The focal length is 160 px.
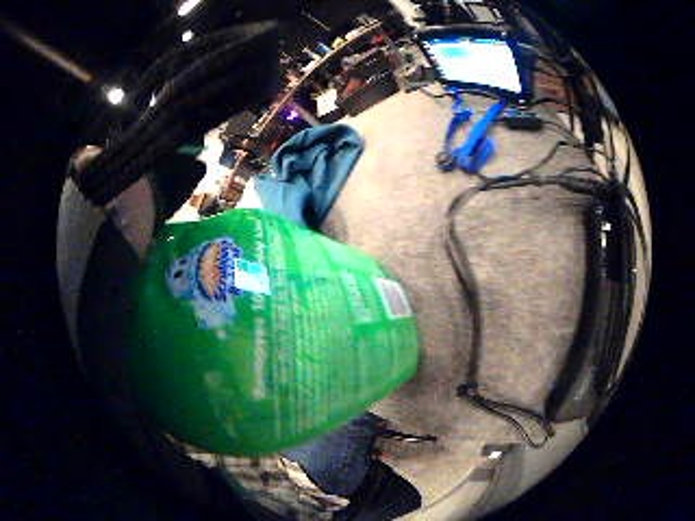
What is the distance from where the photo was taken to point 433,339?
106 millimetres

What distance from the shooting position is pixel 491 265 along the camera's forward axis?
99mm

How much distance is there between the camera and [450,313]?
4.19 inches

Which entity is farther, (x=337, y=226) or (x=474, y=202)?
(x=337, y=226)

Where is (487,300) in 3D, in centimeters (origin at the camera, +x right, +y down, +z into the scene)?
(9.7, 3.6, 9.3)

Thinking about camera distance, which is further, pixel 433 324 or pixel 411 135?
pixel 411 135

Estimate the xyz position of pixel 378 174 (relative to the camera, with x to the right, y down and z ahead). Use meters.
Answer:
(0.035, -0.101, 0.203)

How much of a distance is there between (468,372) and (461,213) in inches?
5.04

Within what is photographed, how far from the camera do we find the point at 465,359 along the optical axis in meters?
0.086

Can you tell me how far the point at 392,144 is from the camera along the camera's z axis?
206mm

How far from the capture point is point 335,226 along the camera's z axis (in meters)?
0.214

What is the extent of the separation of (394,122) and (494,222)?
22.5 centimetres

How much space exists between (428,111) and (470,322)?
10.54 inches

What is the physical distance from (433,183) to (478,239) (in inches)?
2.92

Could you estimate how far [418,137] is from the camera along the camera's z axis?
0.178 metres

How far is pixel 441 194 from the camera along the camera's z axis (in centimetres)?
14.2

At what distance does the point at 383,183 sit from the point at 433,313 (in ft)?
0.512

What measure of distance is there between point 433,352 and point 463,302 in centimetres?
4.4

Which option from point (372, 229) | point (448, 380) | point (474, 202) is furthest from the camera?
point (372, 229)

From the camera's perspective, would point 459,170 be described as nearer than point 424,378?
No

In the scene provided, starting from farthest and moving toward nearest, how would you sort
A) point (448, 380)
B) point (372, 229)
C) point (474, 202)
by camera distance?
point (372, 229), point (474, 202), point (448, 380)

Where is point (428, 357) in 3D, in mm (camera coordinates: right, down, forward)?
(58, 80, 103)

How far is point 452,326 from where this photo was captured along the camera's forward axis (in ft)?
0.334
